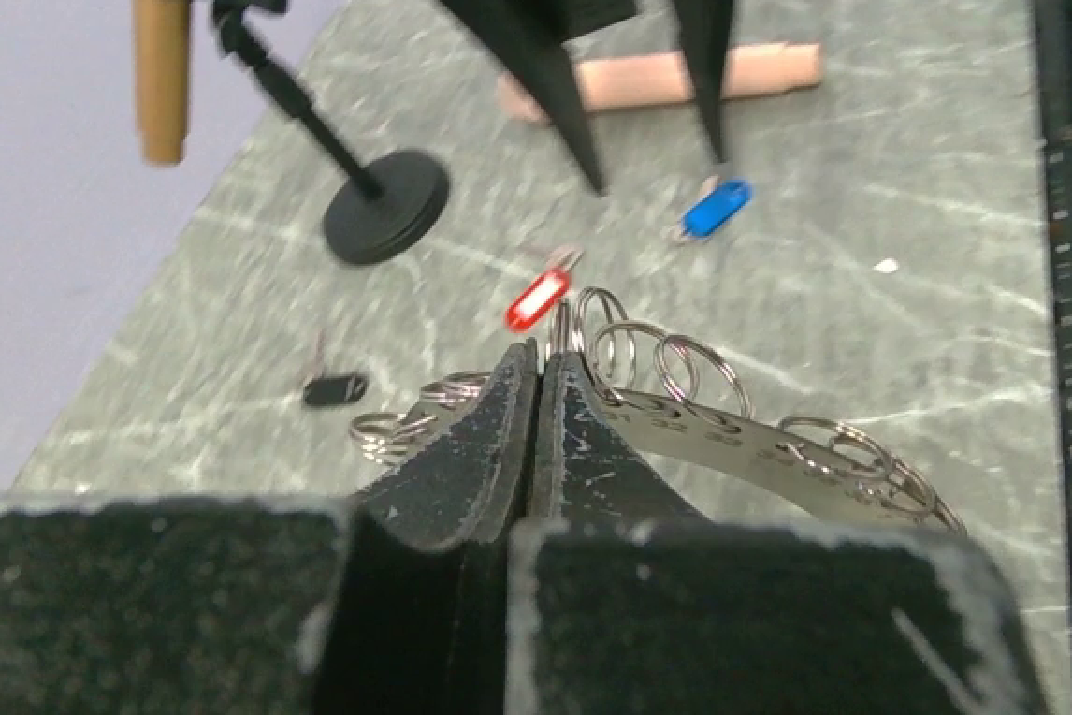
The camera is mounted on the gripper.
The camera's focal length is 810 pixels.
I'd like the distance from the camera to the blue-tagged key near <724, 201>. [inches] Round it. around 19 inches
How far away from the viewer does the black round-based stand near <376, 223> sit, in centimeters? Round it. around 61 centimeters
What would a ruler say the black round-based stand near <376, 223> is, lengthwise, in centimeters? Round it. around 11 centimeters
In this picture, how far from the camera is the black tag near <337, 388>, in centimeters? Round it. around 53 centimeters
